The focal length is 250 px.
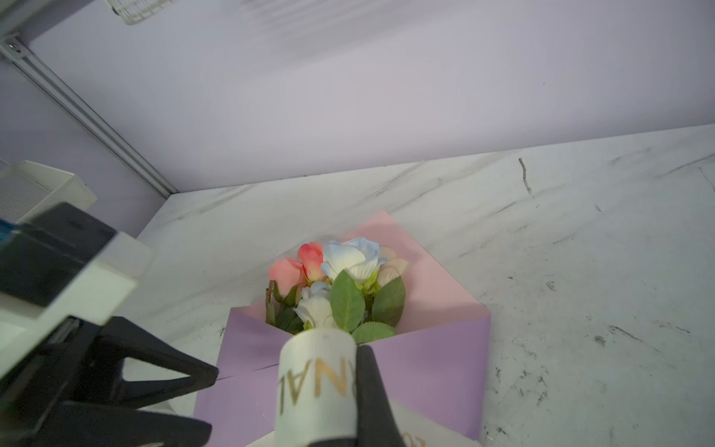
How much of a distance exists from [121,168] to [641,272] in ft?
3.159

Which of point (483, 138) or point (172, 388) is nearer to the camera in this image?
point (172, 388)

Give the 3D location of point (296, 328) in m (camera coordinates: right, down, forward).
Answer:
(-0.065, 0.121, 0.290)

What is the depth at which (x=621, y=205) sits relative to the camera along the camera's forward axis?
297 millimetres

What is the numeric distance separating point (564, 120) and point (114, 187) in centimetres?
93.6

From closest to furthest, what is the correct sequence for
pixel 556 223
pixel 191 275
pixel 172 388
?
pixel 172 388 → pixel 556 223 → pixel 191 275

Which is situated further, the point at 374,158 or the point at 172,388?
the point at 374,158

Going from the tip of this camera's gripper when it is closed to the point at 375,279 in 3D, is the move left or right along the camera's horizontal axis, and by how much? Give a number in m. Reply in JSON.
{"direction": "right", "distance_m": 0.024}

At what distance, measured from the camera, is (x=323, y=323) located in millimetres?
274

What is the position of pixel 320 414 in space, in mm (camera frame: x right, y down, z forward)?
(-8, 45, 60)

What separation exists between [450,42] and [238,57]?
33.0 centimetres

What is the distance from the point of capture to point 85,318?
112 mm

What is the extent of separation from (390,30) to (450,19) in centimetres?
7.7

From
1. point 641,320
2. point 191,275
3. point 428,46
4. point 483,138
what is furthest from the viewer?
point 191,275

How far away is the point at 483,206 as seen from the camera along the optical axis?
356 mm

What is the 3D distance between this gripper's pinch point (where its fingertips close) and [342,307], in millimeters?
175

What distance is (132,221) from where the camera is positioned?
25.53 inches

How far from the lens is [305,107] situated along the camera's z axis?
45.0cm

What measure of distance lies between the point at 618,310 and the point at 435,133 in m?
0.310

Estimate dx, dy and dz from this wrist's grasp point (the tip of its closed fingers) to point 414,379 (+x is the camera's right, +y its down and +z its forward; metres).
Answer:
(0.058, 0.090, 0.137)

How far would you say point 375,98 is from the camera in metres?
0.413

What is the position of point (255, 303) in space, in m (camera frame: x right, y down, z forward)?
(-0.147, 0.122, 0.378)

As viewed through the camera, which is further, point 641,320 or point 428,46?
point 428,46

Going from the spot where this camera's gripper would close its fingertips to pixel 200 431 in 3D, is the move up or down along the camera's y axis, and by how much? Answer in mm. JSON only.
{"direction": "down", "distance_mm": 72}

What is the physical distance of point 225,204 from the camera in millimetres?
579

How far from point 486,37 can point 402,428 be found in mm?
405

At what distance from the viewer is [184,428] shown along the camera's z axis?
0.481 ft
